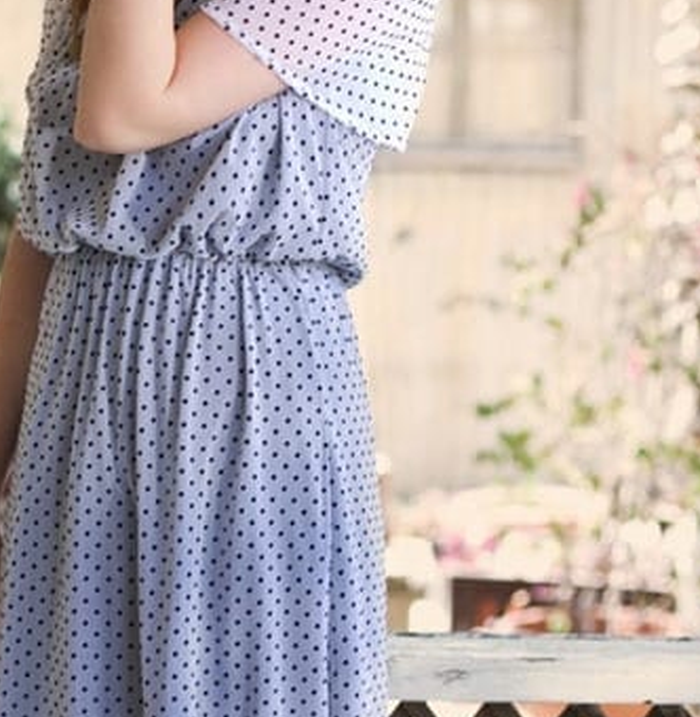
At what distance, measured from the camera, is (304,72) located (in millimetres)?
2010

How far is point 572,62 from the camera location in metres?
9.89

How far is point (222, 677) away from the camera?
2035mm

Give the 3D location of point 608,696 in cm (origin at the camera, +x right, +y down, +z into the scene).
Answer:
(27, 35, 247)

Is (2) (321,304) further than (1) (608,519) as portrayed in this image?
No

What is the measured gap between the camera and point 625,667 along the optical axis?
2466mm

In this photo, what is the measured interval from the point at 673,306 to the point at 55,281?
14.0 ft

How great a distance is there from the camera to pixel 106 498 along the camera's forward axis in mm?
2036

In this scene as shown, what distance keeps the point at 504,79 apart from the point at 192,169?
7.92 meters

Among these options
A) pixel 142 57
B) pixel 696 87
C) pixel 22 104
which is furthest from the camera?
pixel 22 104

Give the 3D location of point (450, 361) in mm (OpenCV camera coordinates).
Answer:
(406, 13, 9704)

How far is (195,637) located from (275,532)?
0.11 meters

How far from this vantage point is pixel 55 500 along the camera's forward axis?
2.08m

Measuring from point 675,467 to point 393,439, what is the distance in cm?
366

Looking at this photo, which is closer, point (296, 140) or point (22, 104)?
point (296, 140)

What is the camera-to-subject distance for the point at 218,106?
1977 mm

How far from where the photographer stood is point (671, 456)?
19.8 ft

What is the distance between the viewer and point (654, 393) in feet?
23.3

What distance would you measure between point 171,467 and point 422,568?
4.93 m

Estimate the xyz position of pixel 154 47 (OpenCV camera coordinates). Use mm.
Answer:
(-156, -249, 1910)

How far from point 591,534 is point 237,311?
4.30m

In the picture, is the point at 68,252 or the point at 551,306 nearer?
the point at 68,252

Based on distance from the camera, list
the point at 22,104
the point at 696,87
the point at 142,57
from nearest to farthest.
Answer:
the point at 142,57, the point at 696,87, the point at 22,104
